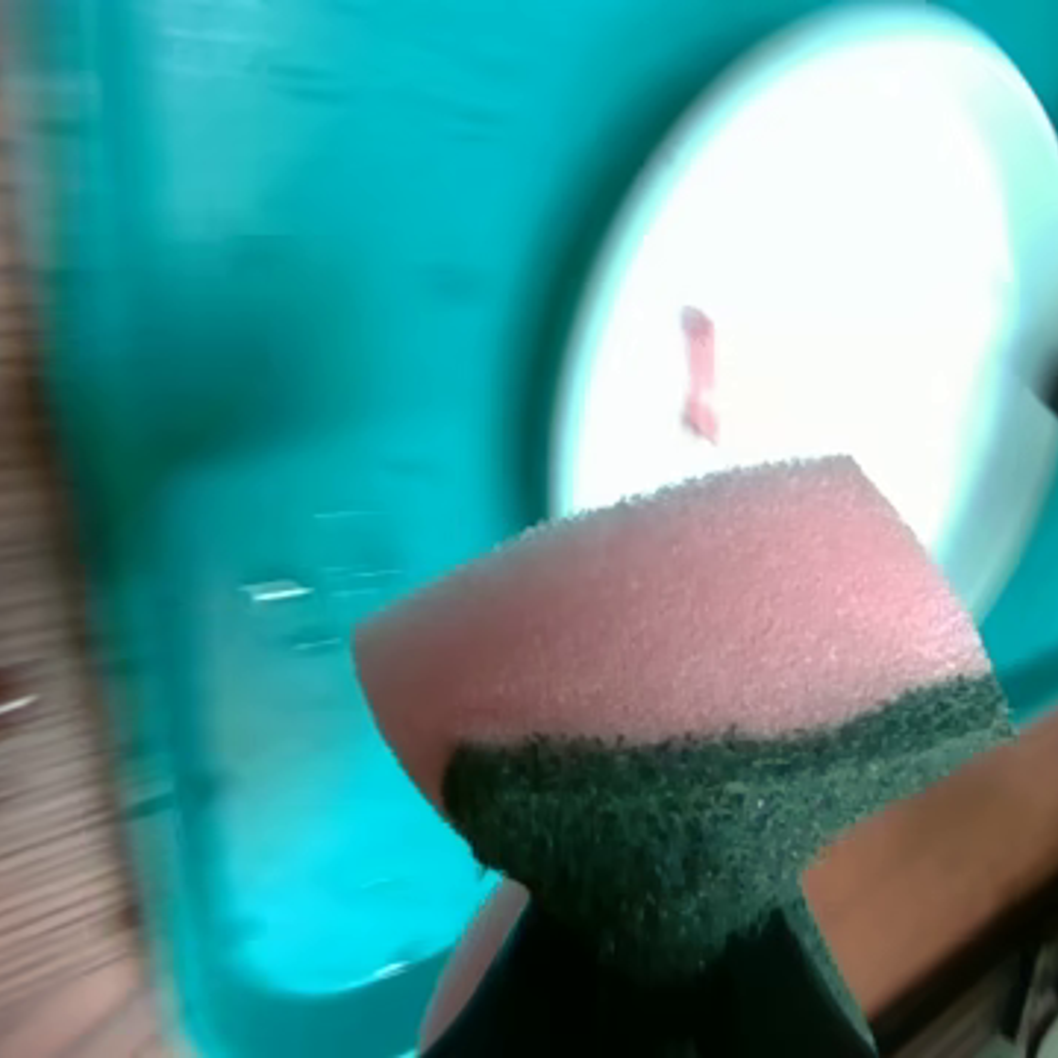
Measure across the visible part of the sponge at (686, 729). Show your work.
Real size ≈ 4.3 cm
Edges: (474, 845), (946, 588)
Apparent size = √((946 - 474)² + (845 - 588)²) = 537 px
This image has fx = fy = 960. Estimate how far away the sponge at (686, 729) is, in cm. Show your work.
Distance from the camera = focal length × real size / apparent size = 960 × 4.3 / 537 = 7.7 cm
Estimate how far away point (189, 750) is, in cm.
17.8
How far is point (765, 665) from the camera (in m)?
0.073
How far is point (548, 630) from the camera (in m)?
0.074
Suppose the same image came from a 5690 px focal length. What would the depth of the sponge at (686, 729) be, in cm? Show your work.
Distance from the camera = focal length × real size / apparent size = 5690 × 4.3 / 537 = 45.6 cm
